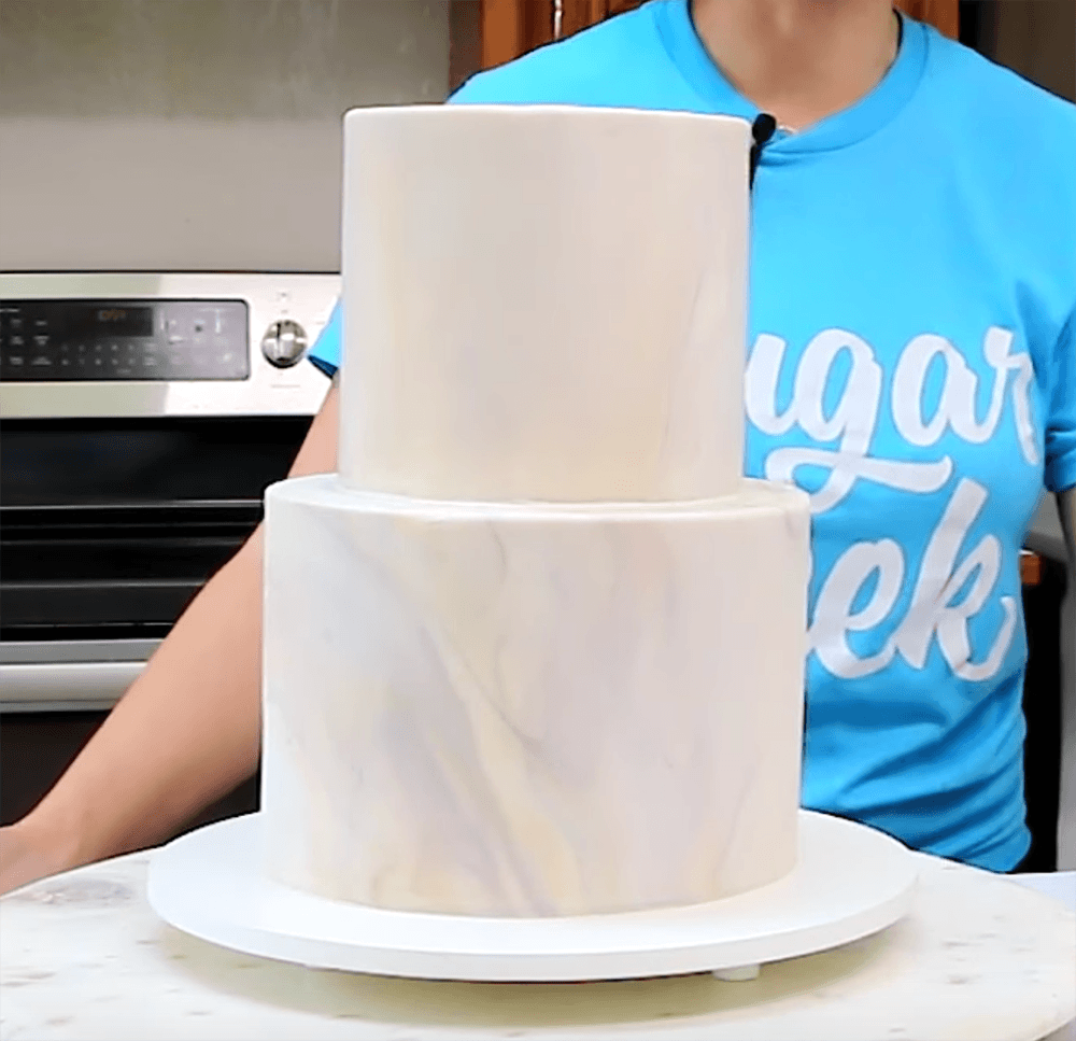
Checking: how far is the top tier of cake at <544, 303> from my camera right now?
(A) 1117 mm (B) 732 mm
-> (A) 1117 mm
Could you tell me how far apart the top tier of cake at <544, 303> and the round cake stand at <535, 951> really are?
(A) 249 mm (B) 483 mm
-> (A) 249 mm
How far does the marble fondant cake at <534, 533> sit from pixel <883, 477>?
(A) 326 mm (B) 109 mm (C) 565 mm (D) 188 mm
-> (C) 565 mm
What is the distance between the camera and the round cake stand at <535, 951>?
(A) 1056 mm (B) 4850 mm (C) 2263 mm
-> (A) 1056 mm
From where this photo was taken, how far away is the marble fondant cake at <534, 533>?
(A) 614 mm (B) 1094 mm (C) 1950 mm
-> (B) 1094 mm
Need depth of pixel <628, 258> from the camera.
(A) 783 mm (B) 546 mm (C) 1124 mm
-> (C) 1124 mm
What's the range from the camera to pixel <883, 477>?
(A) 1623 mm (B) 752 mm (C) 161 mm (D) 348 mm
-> (A) 1623 mm
